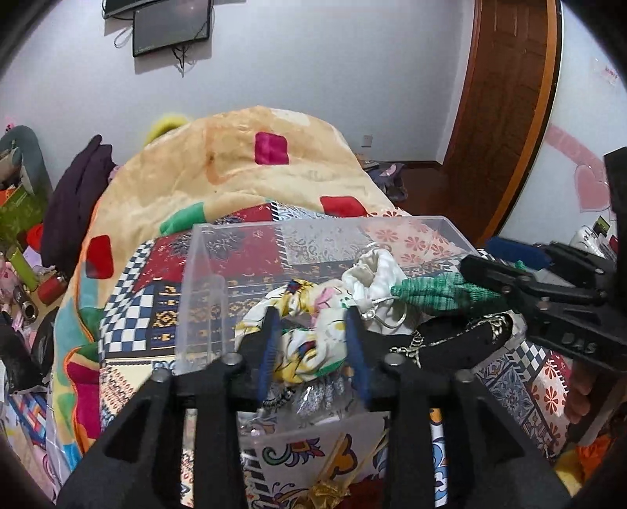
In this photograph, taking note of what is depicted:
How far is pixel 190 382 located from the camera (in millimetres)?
66

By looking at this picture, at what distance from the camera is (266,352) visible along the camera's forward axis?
8.7 cm

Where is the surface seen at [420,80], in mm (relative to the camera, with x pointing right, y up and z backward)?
(795, 1290, -1326)

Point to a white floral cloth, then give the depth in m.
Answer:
[306, 333], 0.120 m

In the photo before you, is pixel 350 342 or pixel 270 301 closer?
pixel 350 342

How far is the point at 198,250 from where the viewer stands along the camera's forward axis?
16.0 centimetres

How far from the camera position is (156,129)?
38.03 inches

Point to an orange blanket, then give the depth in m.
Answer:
(243,172), 0.479 m

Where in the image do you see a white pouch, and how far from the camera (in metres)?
(376,274), 0.188 metres

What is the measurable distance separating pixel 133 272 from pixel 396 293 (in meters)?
0.329

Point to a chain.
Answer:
(455,341)

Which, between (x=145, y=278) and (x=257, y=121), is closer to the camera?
(x=145, y=278)

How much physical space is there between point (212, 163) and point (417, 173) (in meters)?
1.851

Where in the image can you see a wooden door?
(506, 98)

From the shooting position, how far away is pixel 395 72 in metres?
1.233

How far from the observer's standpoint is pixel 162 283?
228 millimetres

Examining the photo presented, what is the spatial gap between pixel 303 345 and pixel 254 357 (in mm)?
37

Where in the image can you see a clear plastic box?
(204, 282)

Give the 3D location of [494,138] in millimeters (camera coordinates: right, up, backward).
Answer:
(1377, 877, -1300)

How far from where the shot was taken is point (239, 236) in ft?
0.641

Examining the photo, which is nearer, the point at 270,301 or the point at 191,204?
the point at 270,301

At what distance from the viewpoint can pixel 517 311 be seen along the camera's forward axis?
0.289 ft

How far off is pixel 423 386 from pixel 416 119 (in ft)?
6.684
